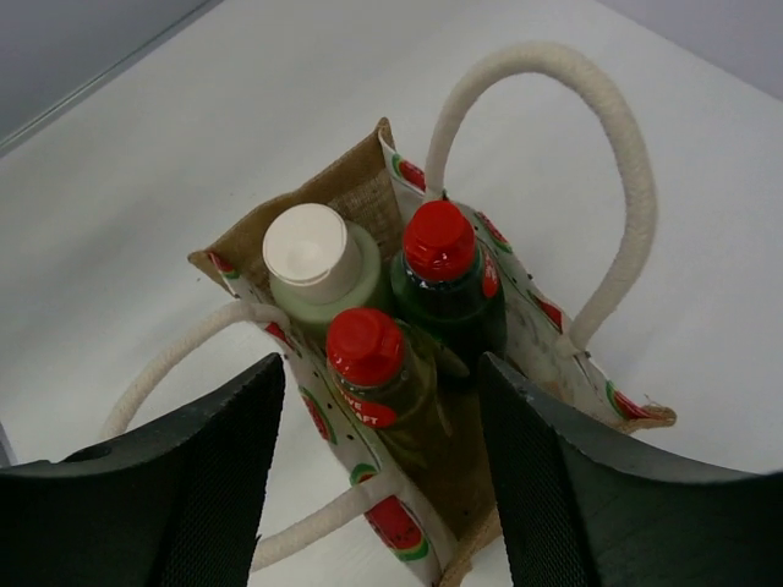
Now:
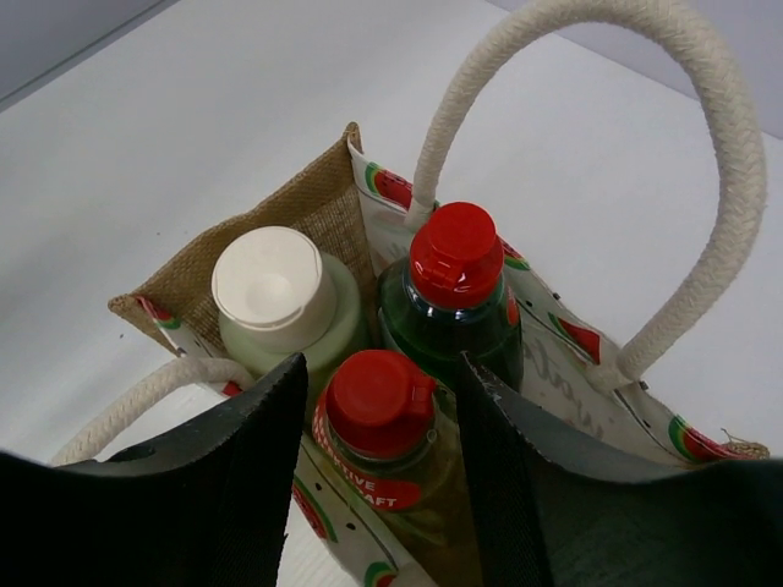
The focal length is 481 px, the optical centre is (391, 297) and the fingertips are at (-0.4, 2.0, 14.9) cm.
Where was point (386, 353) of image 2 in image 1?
[370, 310]
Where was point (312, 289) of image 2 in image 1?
[337, 256]
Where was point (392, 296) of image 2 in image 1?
[396, 267]
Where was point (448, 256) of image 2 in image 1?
[425, 242]
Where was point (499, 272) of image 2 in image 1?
[475, 255]
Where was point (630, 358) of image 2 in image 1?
[576, 332]
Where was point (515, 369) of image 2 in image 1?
[498, 334]
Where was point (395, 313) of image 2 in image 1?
[399, 280]
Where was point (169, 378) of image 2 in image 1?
[226, 316]
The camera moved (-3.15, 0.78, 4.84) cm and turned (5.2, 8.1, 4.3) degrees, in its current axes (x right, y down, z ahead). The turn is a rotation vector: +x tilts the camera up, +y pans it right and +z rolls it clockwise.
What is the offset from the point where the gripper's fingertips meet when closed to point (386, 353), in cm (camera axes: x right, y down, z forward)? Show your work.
Same point in image 1: (370, 310)
Lens distortion: small
Corrected for the turn = (370, 310) rotated by (-5.2, -8.1, -4.3) degrees = (303, 359)
Parallax in x = 303 − 386 = -83 px
Pixels from centre = 303 − 391 = -88 px
Depth = (focal length × move right − pixels from centre × move ahead) ÷ parallax = (481 × (-3.15) − (-88) × 4.84) ÷ (-83) = (-1515.15 − (-425.92)) ÷ (-83) = -1089.23 ÷ (-83) = 13.1 cm
Right of the camera = (x − centre x) × depth ÷ focal length = (386 − 391) × 13.1 ÷ 481 = -0.1 cm
Down from the camera = (y − centre y) × depth ÷ focal length = (353 − 297) × 13.1 ÷ 481 = 1.5 cm
Offset = (right, down, depth) − fingertips = (-0.1, 1.5, 13.1) − (-0.4, 2.0, 14.9) = (0.3, -0.5, -1.8) cm
Between the fingers? maybe
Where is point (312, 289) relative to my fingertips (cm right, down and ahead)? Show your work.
Same point in image 1: (337, 256)
Lens distortion: small
Corrected for the turn = (337, 256) rotated by (-5.2, -8.1, -4.3) degrees = (265, 306)
Parallax in x = 265 − 312 = -47 px
Pixels from centre = 265 − 391 = -126 px
Depth = (focal length × move right − pixels from centre × move ahead) ÷ parallax = (481 × (-3.15) − (-126) × 4.84) ÷ (-47) = (-1515.15 − (-609.84)) ÷ (-47) = -905.31 ÷ (-47) = 19.3 cm
Right of the camera = (x − centre x) × depth ÷ focal length = (312 − 391) × 19.3 ÷ 481 = -3.2 cm
Down from the camera = (y − centre y) × depth ÷ focal length = (289 − 297) × 19.3 ÷ 481 = -0.3 cm
Offset = (right, down, depth) − fingertips = (-3.2, -0.3, 19.3) − (-0.4, 2.0, 14.9) = (-2.8, -2.3, 4.4) cm
Between the fingers? no
